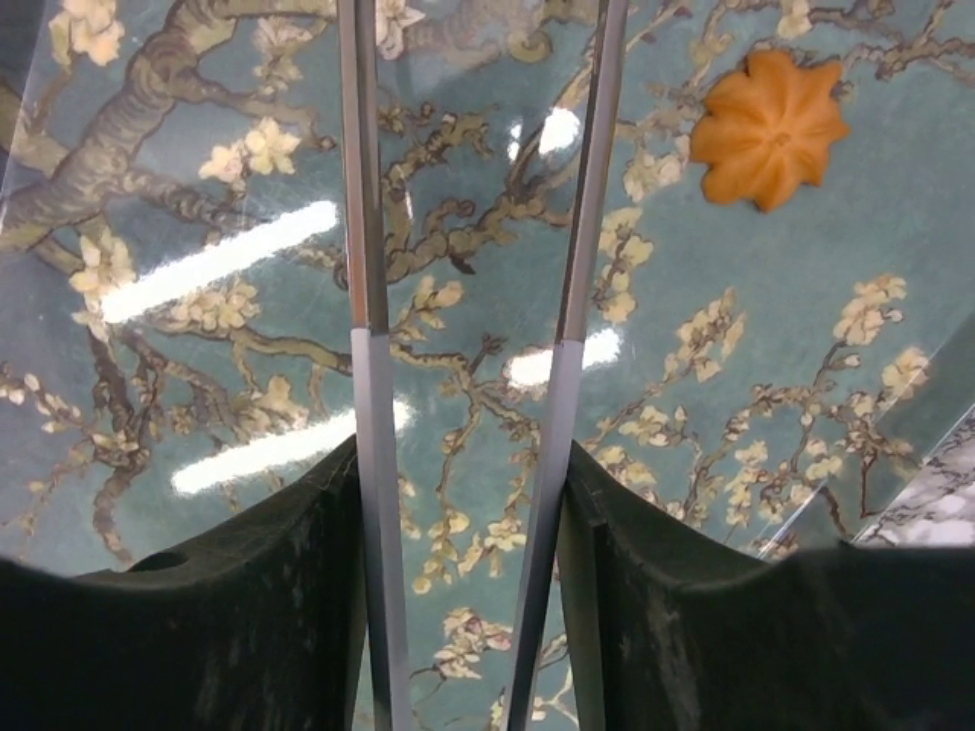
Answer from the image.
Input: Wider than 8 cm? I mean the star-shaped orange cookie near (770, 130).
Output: No
